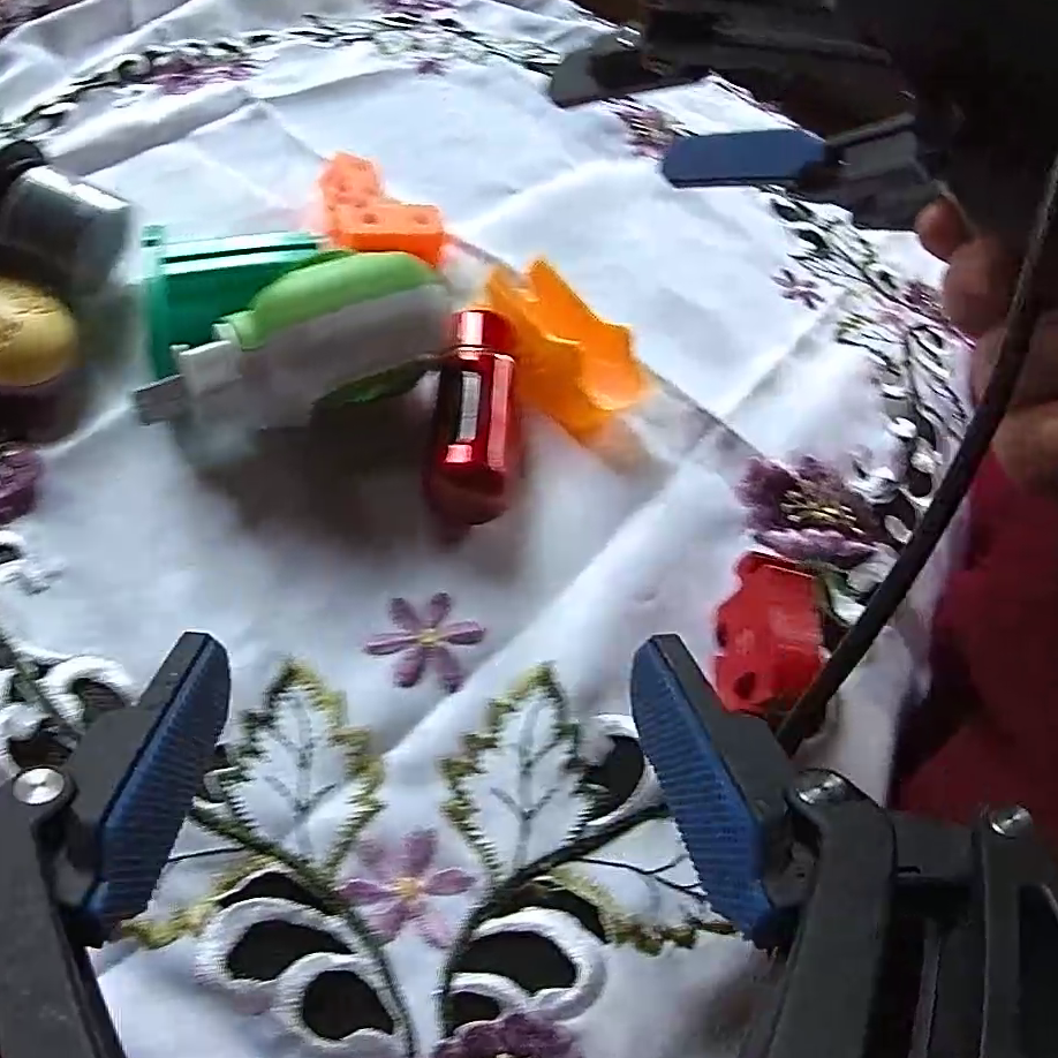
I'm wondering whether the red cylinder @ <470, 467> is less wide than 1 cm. no
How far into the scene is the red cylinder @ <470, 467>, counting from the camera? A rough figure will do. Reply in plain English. That's 19 cm.
